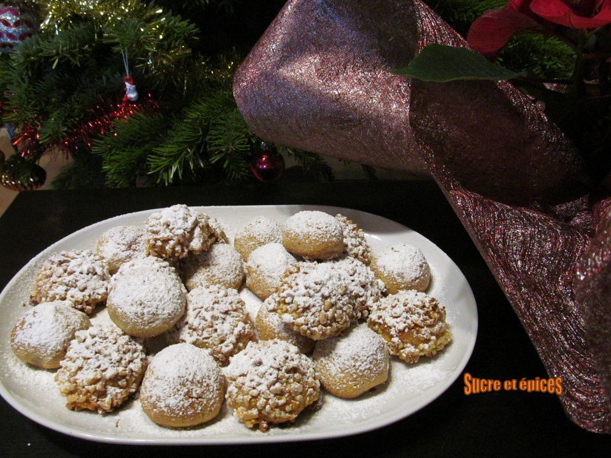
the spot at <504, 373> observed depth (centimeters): 72.8
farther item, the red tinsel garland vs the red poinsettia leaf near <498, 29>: red tinsel garland
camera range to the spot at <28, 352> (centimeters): 71.5
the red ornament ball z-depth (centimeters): 96.7
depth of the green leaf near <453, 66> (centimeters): 54.9
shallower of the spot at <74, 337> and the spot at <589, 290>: spot at <589, 290>
